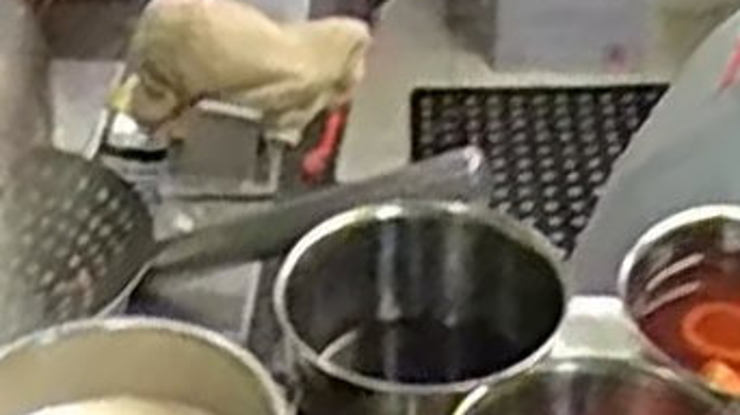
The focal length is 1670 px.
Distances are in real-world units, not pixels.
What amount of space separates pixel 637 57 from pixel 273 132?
1.445 meters

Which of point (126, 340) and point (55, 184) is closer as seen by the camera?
point (126, 340)

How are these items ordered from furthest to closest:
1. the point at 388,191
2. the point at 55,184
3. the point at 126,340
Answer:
the point at 55,184 → the point at 388,191 → the point at 126,340

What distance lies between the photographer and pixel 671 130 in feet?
3.852

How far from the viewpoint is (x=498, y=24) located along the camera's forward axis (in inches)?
97.16

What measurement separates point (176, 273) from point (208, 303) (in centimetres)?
3.4

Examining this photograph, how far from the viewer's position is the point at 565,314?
954 millimetres

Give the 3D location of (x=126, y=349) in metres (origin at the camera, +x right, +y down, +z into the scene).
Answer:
(-0.125, 0.073, 0.851)

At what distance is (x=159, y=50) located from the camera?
1100 millimetres

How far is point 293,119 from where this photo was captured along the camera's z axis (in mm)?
1107

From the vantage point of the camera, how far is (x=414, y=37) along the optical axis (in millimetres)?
2468

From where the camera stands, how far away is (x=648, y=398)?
0.852 meters

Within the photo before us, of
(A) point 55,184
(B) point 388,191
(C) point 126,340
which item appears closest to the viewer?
(C) point 126,340

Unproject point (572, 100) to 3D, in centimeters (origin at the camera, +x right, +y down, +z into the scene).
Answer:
(27.7, -14.7, 233.6)

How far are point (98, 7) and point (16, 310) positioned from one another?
0.382 meters

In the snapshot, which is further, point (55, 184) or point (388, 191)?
point (55, 184)

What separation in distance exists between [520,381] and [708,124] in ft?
1.269

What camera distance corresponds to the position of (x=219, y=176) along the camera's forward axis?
1088mm

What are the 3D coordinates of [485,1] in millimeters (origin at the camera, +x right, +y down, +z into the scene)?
(165, -296, 2427)

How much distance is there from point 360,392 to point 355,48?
0.337 meters

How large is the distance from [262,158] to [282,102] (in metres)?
0.051

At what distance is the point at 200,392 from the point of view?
2.811 feet
